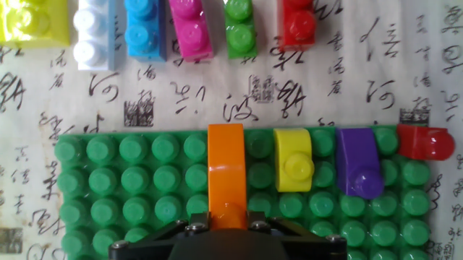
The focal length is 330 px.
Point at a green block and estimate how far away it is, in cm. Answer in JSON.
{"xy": [240, 29], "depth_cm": 32.6}
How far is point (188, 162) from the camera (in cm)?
34.1
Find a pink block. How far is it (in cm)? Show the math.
Location: (190, 24)
Endpoints: (176, 32), (206, 25)
Apparent size = √((206 - 176)² + (32 - 25)²) = 31 px
Actual size ≈ 2.9 cm
Distance = focal length · actual size / apparent size = 330 · 2.9 / 31 = 30.9 cm
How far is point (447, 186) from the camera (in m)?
0.370
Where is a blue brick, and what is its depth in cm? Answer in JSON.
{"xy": [145, 32], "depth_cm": 30.4}
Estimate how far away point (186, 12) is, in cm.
30.8
